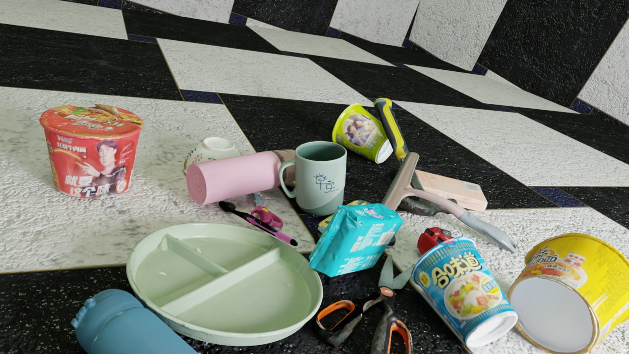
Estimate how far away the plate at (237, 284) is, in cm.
53.7
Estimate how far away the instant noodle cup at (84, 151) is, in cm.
68.1
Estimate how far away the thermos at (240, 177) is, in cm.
75.5
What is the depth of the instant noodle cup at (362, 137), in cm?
104.9
